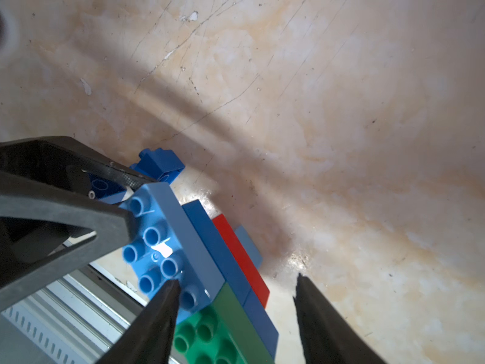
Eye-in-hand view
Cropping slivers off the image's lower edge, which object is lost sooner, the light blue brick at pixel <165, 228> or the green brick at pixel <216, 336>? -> The green brick.
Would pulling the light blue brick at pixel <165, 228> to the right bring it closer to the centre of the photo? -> Yes.
